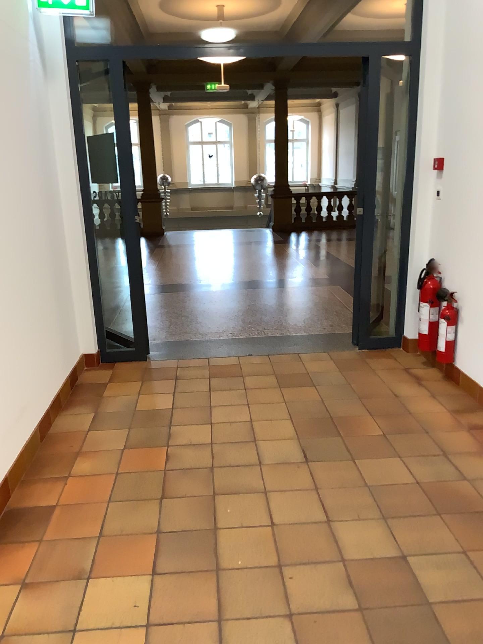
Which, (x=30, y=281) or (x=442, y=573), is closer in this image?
(x=442, y=573)

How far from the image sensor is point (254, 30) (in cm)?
393

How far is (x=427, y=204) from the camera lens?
13.5 feet

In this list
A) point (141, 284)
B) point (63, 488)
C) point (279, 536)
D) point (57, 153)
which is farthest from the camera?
point (141, 284)

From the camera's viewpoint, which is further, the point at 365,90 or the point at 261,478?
the point at 365,90

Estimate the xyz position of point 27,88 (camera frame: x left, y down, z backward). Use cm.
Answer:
(132, -141, -332)

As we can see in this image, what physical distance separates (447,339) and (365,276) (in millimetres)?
879

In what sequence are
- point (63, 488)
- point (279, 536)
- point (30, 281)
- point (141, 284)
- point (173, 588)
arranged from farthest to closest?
point (141, 284) > point (30, 281) > point (63, 488) > point (279, 536) > point (173, 588)

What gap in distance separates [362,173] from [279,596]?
124 inches

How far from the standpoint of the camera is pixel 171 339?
4.85 meters

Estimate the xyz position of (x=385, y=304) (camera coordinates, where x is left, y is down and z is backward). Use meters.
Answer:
(-1.21, -0.09, -4.47)

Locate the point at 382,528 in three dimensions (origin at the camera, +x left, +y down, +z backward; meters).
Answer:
(-0.62, 0.93, -2.32)

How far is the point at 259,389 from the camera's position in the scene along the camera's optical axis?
3.79 meters

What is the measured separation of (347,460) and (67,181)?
9.09 feet

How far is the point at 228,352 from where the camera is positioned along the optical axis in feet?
15.0

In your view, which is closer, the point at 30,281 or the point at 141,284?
the point at 30,281

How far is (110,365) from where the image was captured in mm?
4270

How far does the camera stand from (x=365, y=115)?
403 centimetres

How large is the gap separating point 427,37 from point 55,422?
12.1 ft

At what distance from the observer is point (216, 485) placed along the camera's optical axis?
2.67 m

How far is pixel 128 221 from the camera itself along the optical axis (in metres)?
4.28

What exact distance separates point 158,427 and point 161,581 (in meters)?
1.28

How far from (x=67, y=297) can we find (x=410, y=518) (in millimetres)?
2749
